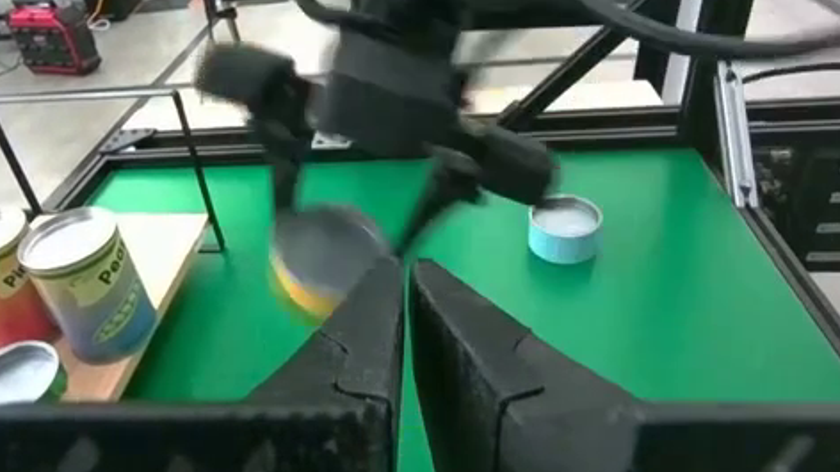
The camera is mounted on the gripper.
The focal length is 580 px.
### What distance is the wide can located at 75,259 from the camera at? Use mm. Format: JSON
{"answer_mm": 379}

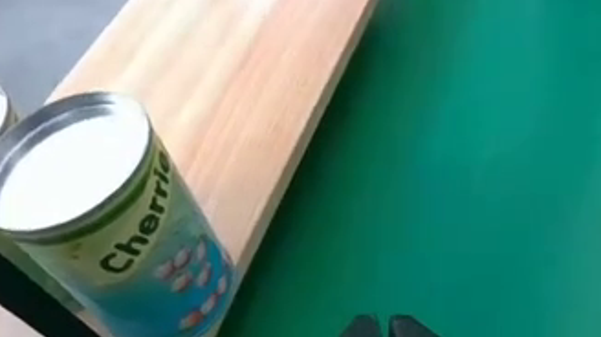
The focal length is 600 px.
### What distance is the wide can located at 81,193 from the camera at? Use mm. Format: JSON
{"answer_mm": 201}

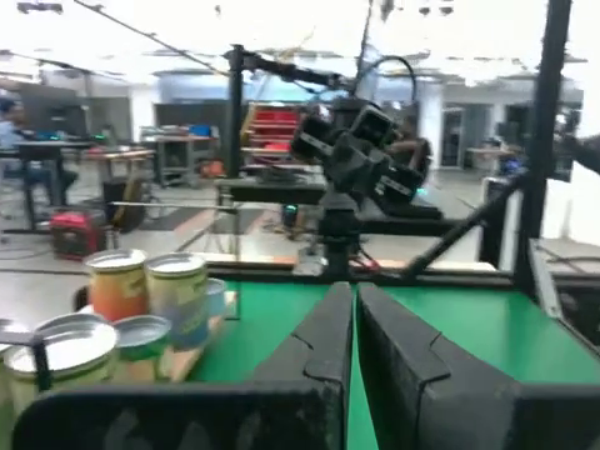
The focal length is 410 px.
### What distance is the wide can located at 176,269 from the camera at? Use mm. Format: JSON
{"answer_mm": 446}

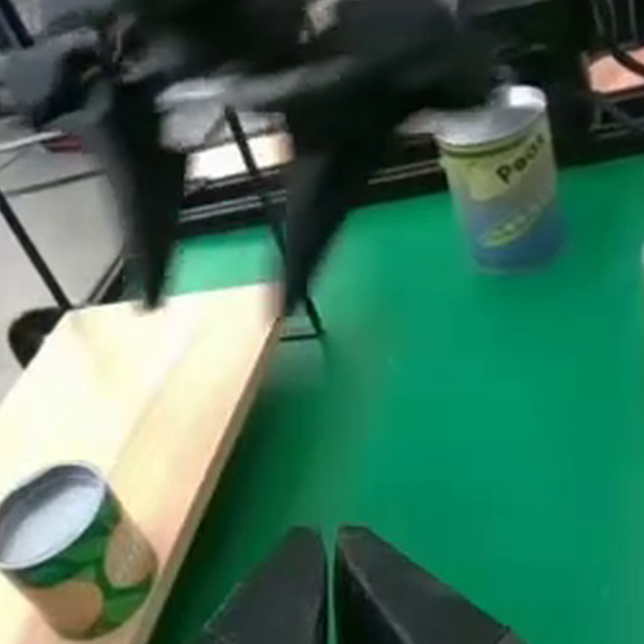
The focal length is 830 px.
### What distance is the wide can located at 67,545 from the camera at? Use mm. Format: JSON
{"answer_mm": 351}

